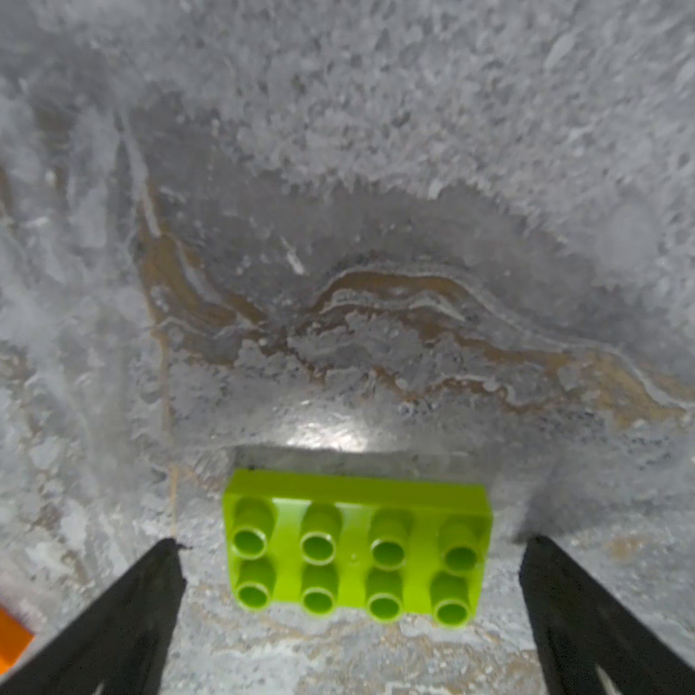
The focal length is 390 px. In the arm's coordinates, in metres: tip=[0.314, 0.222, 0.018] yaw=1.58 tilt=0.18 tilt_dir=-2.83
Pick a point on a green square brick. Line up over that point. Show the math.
Green square brick: at (380, 546)
Spot straight below the gripper: (359, 562)
Offset right in the image ~ 0.004 m
Offset up in the image ~ 0.006 m
Image right, in the arm's axes = (cos(yaw), sin(yaw)) = (cos(1.58), sin(1.58)) = (-0.009, 1.000)
Image up, in the arm's axes = (-sin(yaw), cos(yaw)) = (-1.000, -0.009)
Move = offset right * image right + offset up * image up = 0.004 * (-0.009, 1.000) + 0.006 * (-1.000, -0.009) = (-0.006, 0.004) m
Goal = tip + move = (0.314, 0.222) + (-0.006, 0.004) = (0.308, 0.226) m
Distance to move = sqrt((-0.006)**2 + 0.004**2) = 0.007 m
Already lined up (within 0.02 m)? 0.007 < 0.02, so yes
